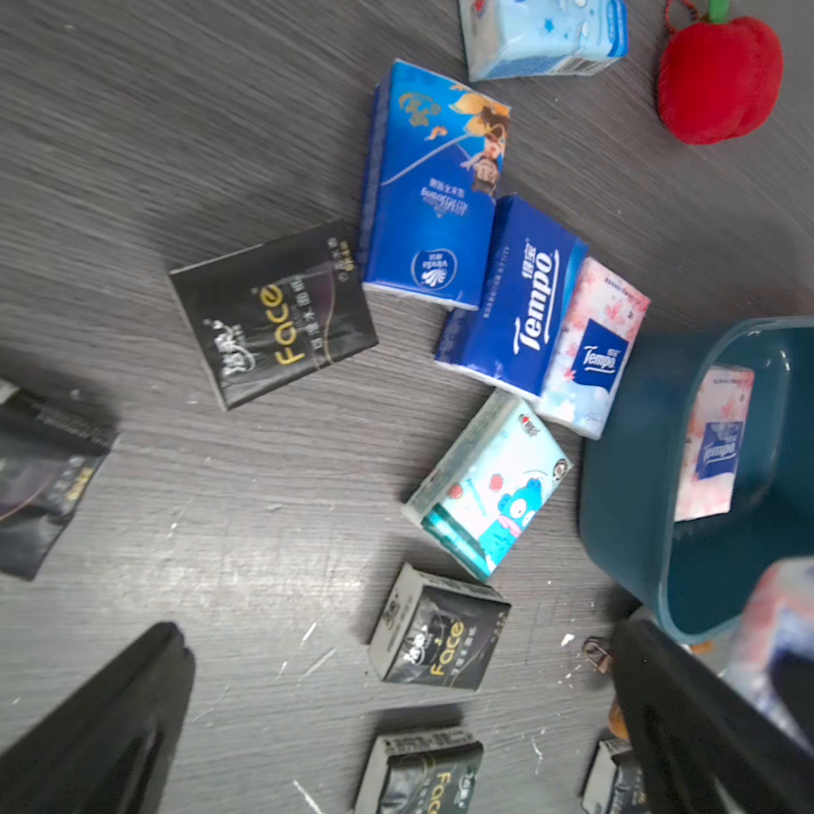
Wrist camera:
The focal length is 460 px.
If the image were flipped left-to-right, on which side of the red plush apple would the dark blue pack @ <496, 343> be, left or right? right
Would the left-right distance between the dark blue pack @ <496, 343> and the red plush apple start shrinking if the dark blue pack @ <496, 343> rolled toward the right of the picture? yes
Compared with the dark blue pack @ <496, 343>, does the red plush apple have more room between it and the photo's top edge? no
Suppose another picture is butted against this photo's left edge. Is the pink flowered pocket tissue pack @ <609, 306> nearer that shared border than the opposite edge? no
